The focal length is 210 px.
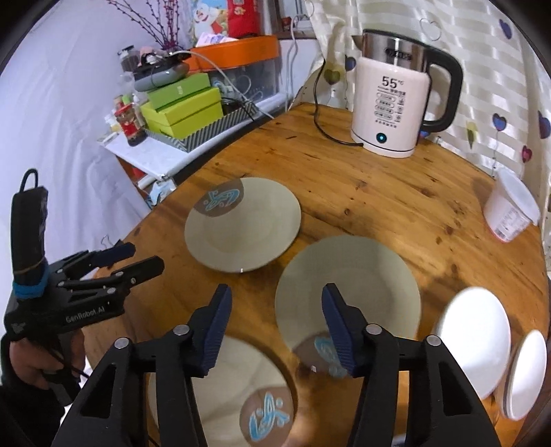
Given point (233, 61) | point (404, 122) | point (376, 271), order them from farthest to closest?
point (233, 61), point (404, 122), point (376, 271)

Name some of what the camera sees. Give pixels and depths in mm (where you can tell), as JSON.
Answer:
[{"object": "white electric kettle", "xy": [396, 113], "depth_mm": 273}, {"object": "white tub", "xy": [510, 210]}]

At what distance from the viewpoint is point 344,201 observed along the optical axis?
0.29 m

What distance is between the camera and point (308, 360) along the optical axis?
0.527 feet

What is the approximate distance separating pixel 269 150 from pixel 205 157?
0.18 m

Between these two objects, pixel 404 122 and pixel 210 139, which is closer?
pixel 404 122

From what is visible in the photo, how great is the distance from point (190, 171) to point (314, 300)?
40.7cm

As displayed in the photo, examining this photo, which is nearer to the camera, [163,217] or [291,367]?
[291,367]

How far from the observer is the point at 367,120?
12.58 inches

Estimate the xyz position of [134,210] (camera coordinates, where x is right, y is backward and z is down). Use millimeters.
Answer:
(-820, -1031, -131)

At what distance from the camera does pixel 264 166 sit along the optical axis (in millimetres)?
351

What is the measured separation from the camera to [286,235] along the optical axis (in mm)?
243

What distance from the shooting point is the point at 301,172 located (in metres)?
0.33

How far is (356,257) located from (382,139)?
0.815 ft

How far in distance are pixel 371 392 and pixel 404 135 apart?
40.0cm

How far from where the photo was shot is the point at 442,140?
35.9 centimetres

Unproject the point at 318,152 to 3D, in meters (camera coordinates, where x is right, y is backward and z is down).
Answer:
(0.079, -0.363, -0.148)

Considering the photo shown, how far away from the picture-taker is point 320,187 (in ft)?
1.01
